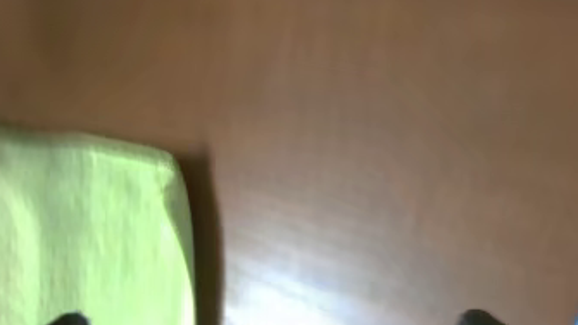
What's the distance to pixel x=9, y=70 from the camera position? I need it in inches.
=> Looks like 13.8 inches.
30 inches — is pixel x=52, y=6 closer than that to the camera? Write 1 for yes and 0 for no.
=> 1
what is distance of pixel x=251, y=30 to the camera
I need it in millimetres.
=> The camera is 281 millimetres from pixel x=251, y=30.
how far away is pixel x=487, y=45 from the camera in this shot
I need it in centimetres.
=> Somewhere near 23.9 centimetres.
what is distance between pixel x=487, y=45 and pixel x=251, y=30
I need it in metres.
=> 0.113 metres
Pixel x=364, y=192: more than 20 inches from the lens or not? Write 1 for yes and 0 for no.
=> 0
